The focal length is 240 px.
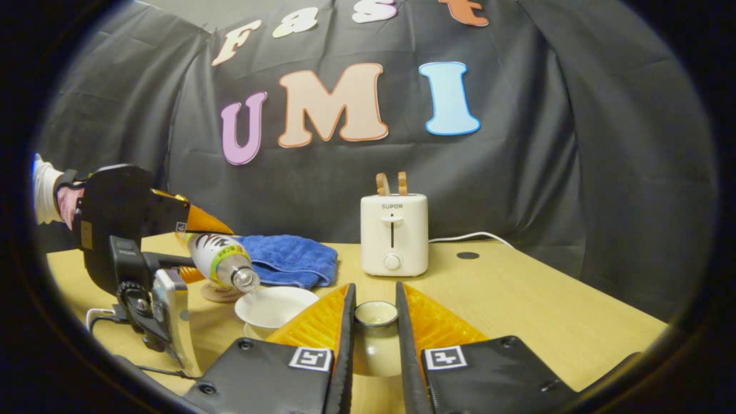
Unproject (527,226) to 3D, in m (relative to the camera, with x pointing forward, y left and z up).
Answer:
(0.683, -0.580, -0.090)

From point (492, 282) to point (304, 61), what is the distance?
3.329 feet

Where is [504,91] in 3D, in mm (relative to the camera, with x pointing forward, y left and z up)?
(626, -502, 473)

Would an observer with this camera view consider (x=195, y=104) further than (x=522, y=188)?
Yes

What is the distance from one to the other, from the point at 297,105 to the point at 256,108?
8.03 inches

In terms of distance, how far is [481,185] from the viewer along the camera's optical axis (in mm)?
678

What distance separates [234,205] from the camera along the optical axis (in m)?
0.86

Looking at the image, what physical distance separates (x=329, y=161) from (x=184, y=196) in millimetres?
762

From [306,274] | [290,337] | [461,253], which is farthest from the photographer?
[461,253]

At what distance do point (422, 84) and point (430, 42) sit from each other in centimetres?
24.7

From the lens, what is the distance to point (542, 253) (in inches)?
26.95

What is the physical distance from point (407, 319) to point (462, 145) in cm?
72.1

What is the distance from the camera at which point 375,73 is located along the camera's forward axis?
68.8cm

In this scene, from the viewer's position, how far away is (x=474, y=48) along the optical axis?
2.054 ft

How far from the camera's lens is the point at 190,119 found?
816 mm

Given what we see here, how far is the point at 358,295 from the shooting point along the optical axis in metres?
0.34

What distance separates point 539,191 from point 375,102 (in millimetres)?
698

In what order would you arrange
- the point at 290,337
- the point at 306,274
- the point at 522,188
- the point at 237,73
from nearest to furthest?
the point at 290,337
the point at 306,274
the point at 522,188
the point at 237,73

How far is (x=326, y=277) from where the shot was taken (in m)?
0.39

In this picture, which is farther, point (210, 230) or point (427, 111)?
point (427, 111)

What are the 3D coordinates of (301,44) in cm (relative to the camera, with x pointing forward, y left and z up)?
(71.3, 30.0, 78.1)

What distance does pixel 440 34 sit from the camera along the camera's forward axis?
637 millimetres

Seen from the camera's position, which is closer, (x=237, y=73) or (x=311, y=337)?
(x=311, y=337)
